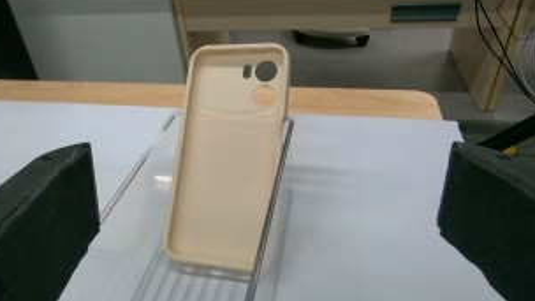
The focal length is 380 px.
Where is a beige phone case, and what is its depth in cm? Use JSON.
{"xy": [234, 102], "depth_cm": 29.9}
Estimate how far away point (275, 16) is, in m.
1.439
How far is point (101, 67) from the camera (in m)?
1.755
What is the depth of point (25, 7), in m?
1.658
